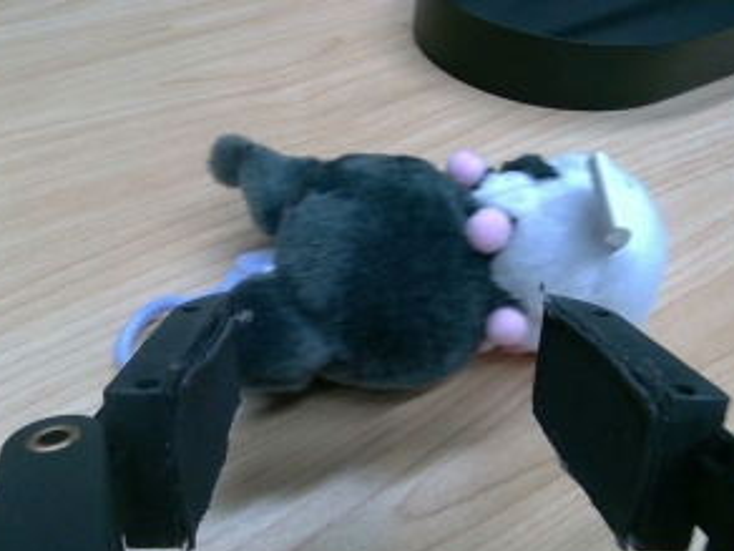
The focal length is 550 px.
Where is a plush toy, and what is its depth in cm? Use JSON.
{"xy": [569, 225], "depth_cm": 12.5}
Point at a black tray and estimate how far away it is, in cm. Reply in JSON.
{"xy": [556, 54], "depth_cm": 23.2}
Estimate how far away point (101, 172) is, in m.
0.217
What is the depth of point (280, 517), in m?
0.133
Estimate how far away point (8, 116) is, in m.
0.241
